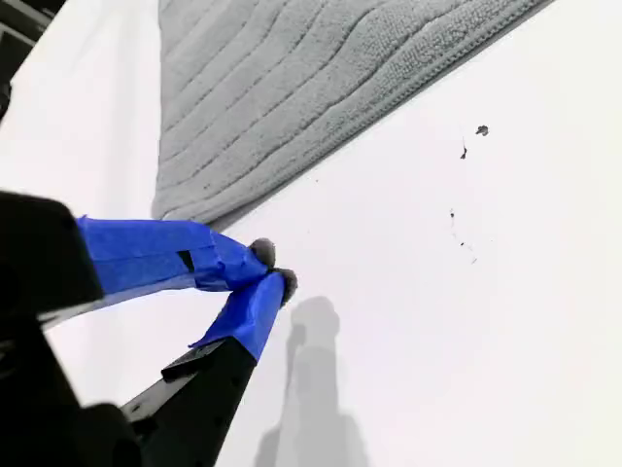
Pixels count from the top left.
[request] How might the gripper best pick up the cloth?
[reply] Pinch it by an edge or corner.
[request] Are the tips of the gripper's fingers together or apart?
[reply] The tips of the gripper's fingers are together.
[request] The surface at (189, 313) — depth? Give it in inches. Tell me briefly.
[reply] The camera is 8.3 inches from the surface at (189, 313).
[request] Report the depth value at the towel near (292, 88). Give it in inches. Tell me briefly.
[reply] Roughly 8.0 inches.
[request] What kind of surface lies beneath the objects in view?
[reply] A plain white surface with dark marks.
